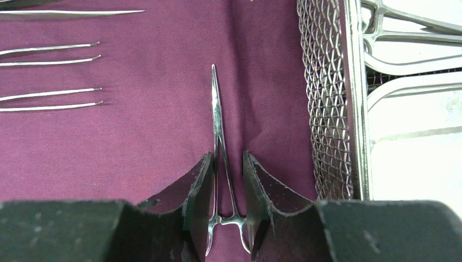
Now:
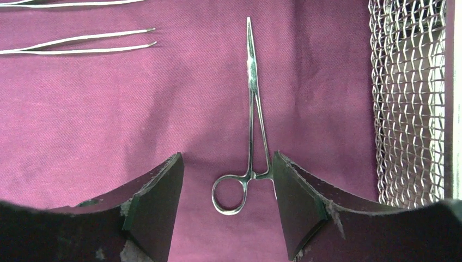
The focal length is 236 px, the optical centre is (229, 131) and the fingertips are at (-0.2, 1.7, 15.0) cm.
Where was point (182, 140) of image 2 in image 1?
[135, 195]
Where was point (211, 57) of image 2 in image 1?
[160, 114]
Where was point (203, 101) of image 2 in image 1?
[155, 157]
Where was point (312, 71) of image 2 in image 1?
[256, 131]
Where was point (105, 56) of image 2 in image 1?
[52, 112]
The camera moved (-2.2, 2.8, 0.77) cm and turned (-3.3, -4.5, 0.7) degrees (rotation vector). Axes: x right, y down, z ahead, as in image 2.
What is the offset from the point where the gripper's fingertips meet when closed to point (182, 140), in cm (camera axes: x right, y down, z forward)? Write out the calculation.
In image 1: (135, 195)
Lens distortion: small
Corrected for the turn = (135, 195) rotated by (3.3, 4.5, -0.7) degrees = (158, 180)
Parallax in y = 180 - 140 = 40 px
Pixels from centre = 180 - 131 = 49 px
Depth = (focal length × move down - pixels from centre × move ahead) / parallax = (236 × 2.8 - 49 × 0.77) / 40 = (660.8 - 37.73) / 40 = 623.07 / 40 = 15.6 cm
Right of the camera = (x - centre x) × depth / focal length = (182 - 229) × 15.6 / 236 = -3.1 cm
Down from the camera = (y - centre y) × depth / focal length = (140 - 131) × 15.6 / 236 = 0.6 cm
From the fingertips = (right, down, depth) - fingertips = (-3.1, 0.6, 15.6) - (-0.2, 1.7, 15.0) = (-2.9, -1.1, 0.6) cm
Would the fingertips close on that exact spot? maybe
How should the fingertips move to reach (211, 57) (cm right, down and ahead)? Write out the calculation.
In image 1: (160, 114)
Lens distortion: small
Corrected for the turn = (160, 114) rotated by (3.3, 4.5, -0.7) degrees = (179, 101)
Parallax in y = 101 - 57 = 44 px
Pixels from centre = 101 - 131 = -30 px
Depth = (focal length × move down - pixels from centre × move ahead) / parallax = (236 × 2.8 - (-30) × 0.77) / 44 = (660.8 - (-23.1)) / 44 = 683.9 / 44 = 15.5 cm
Right of the camera = (x - centre x) × depth / focal length = (211 - 229) × 15.5 / 236 = -1.2 cm
Down from the camera = (y - centre y) × depth / focal length = (57 - 131) × 15.5 / 236 = -4.9 cm
From the fingertips = (right, down, depth) - fingertips = (-1.2, -4.9, 15.5) - (-0.2, 1.7, 15.0) = (-1.0, -6.6, 0.5) cm
Would the fingertips close on that exact spot? no
